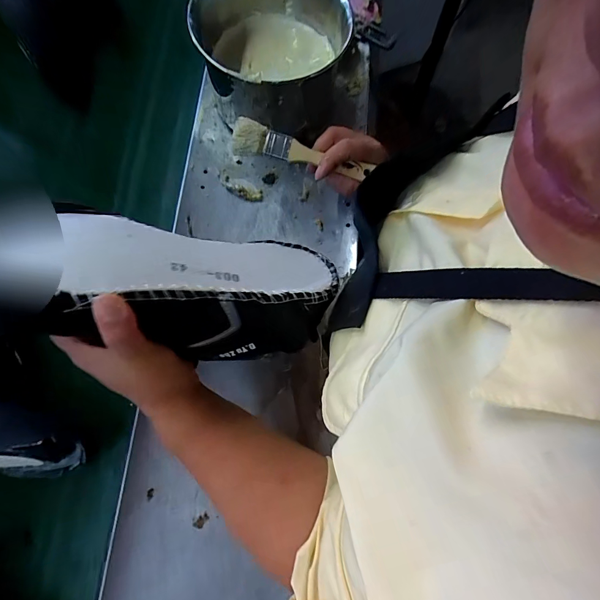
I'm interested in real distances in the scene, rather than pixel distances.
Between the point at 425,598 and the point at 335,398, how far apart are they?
4.63 inches

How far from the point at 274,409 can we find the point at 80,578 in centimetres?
31.8

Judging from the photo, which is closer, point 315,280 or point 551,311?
point 551,311

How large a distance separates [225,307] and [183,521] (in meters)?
0.255

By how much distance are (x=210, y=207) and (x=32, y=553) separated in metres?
0.472

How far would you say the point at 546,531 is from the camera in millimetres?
111

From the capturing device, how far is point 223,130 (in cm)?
47.4

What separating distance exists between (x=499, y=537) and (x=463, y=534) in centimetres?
1.3

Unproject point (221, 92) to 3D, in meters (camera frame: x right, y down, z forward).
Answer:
(-0.110, -0.292, 0.497)

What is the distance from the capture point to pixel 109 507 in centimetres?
43.3

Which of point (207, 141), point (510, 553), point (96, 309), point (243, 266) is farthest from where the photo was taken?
point (207, 141)

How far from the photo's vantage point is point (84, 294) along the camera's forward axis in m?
0.210

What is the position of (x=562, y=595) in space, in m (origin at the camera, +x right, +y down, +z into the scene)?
(0.078, 0.088, 0.105)

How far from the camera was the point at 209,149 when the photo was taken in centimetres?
46.3

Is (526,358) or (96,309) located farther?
(96,309)

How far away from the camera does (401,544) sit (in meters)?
0.146

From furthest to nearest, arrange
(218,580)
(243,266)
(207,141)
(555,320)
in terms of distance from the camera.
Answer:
(207,141) → (218,580) → (243,266) → (555,320)

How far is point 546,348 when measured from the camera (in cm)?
14.5

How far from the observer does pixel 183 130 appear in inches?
20.95

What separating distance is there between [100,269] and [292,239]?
0.259 m

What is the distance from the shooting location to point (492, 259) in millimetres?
190

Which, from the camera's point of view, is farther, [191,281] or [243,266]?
[243,266]

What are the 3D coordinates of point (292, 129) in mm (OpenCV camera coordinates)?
(-9, -213, 440)
